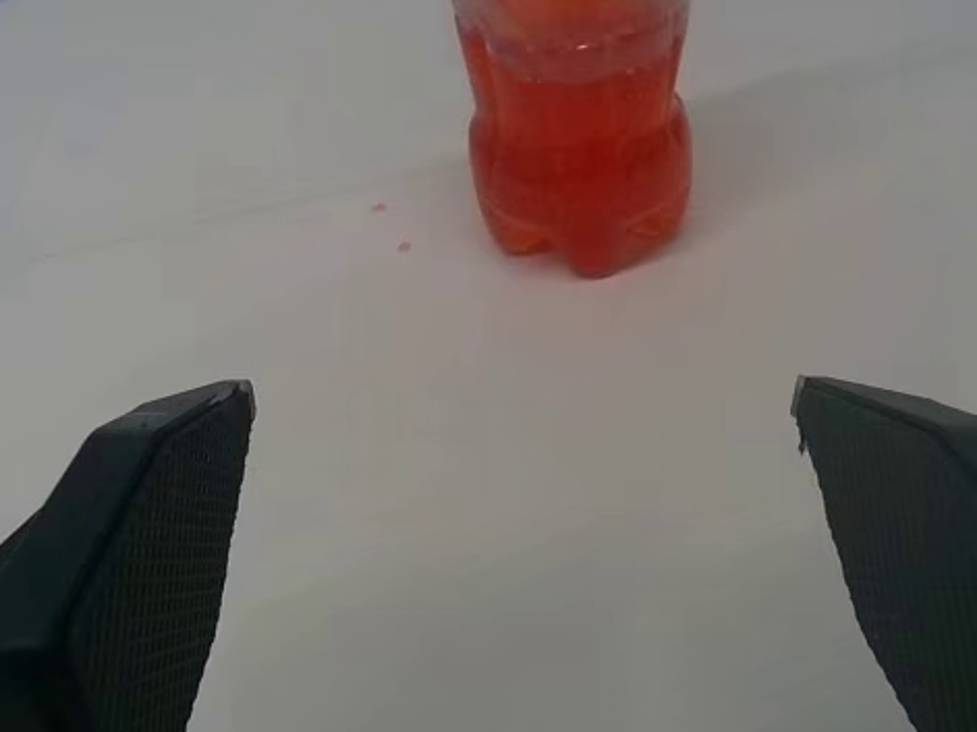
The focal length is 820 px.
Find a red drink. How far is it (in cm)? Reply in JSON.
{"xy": [573, 36], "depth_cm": 19.0}
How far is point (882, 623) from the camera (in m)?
0.083
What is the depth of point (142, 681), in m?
0.068
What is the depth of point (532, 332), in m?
0.217
